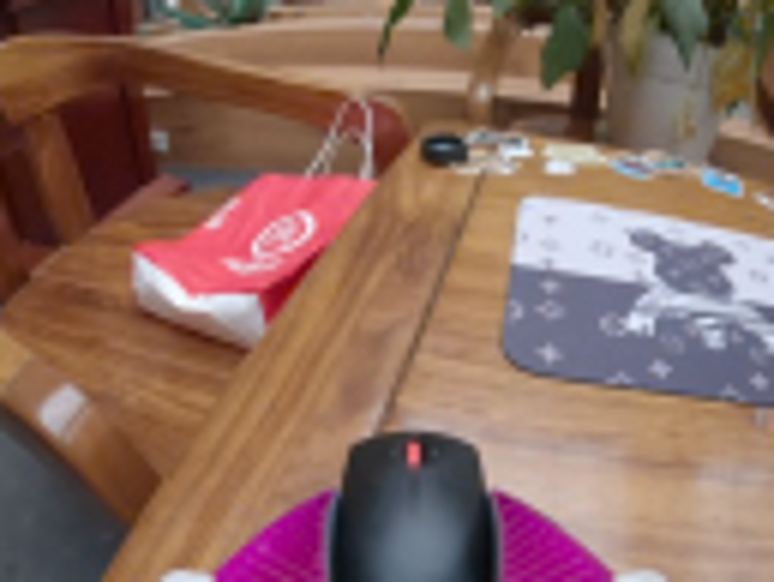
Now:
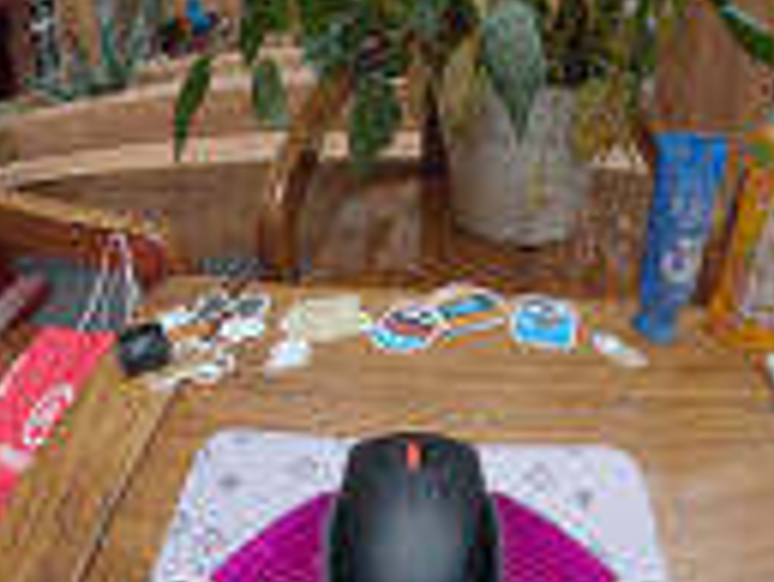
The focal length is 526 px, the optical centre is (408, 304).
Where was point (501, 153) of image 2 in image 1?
[658, 89]
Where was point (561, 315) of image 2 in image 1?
[730, 179]
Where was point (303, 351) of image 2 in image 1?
[567, 167]
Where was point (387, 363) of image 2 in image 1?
[627, 185]
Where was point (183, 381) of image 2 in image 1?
[484, 171]
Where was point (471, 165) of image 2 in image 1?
[631, 97]
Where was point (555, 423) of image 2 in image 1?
[742, 226]
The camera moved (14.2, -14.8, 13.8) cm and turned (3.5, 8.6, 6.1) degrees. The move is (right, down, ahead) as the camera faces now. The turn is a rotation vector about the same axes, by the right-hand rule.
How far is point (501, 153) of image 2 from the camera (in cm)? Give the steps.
Match in image 1: (658, 89)
Lens distortion: too large to triangulate
Depth: about 73.6 cm
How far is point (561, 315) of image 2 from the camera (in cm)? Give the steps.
Match in image 1: (730, 179)
Lens distortion: too large to triangulate
Depth: about 41.0 cm
